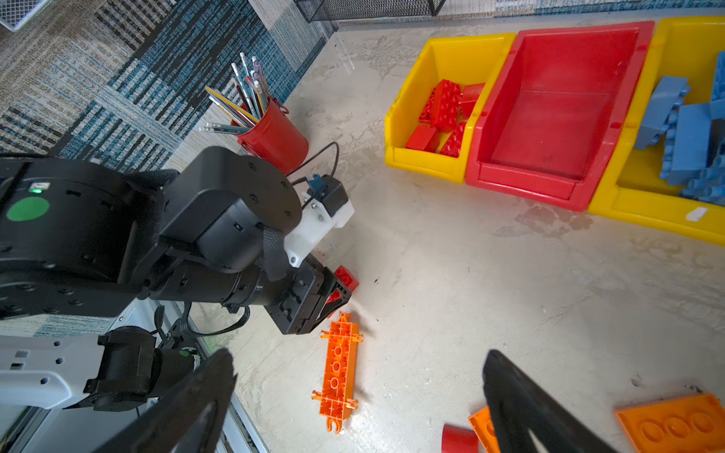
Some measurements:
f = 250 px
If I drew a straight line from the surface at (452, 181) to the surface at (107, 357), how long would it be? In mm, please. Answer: Around 483 mm
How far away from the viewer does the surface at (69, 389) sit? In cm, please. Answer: Around 27.2 cm
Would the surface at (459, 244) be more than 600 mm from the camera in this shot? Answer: No
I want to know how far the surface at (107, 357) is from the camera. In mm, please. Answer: Around 315 mm
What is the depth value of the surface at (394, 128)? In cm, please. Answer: Around 37.2 cm
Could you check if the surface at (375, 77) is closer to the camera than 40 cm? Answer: No
